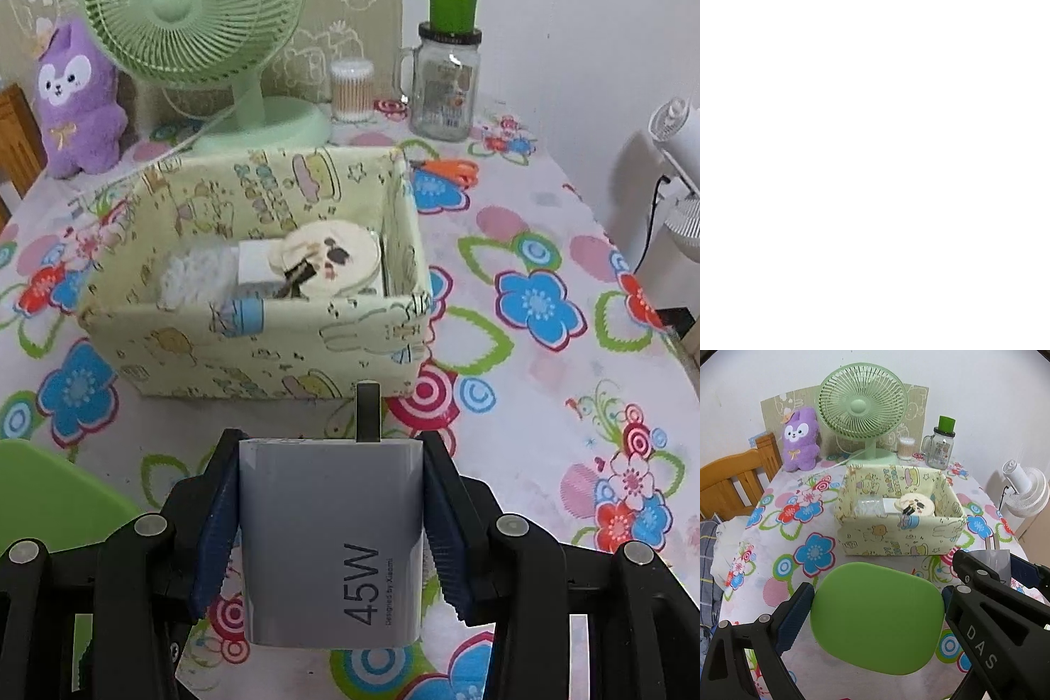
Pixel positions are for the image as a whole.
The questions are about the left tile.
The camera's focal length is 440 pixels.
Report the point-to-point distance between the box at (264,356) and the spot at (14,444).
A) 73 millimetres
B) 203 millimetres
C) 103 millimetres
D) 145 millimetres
D) 145 millimetres
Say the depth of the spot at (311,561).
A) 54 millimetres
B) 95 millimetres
B) 95 millimetres
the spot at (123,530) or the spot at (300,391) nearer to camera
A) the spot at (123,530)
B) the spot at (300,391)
A) the spot at (123,530)
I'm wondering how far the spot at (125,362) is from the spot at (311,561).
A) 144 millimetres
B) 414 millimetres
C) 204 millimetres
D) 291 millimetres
C) 204 millimetres
